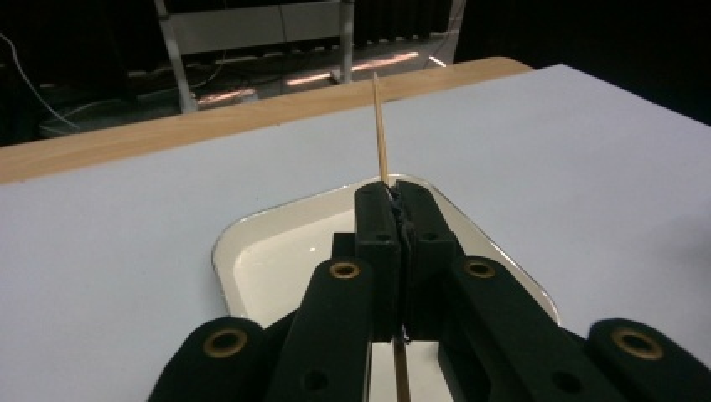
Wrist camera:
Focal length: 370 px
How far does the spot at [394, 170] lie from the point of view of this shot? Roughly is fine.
30 cm
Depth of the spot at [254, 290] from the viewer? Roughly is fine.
21 cm
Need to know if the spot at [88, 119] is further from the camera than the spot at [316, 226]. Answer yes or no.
Yes
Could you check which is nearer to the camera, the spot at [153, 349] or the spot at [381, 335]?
The spot at [381, 335]
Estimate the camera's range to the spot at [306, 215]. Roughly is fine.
24 cm
